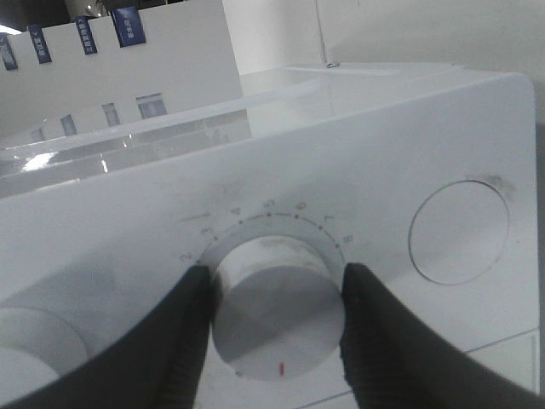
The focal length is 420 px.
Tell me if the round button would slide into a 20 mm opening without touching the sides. no
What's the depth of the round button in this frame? 138 mm
